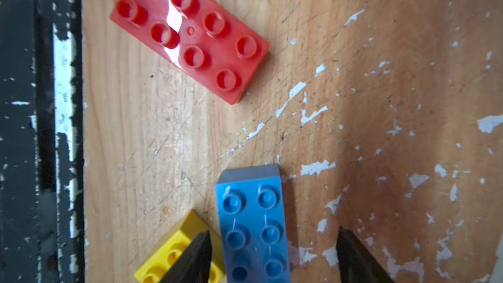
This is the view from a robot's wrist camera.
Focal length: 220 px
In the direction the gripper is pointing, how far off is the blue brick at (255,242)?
Approximately 0.8 centimeters.
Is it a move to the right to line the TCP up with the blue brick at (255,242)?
No
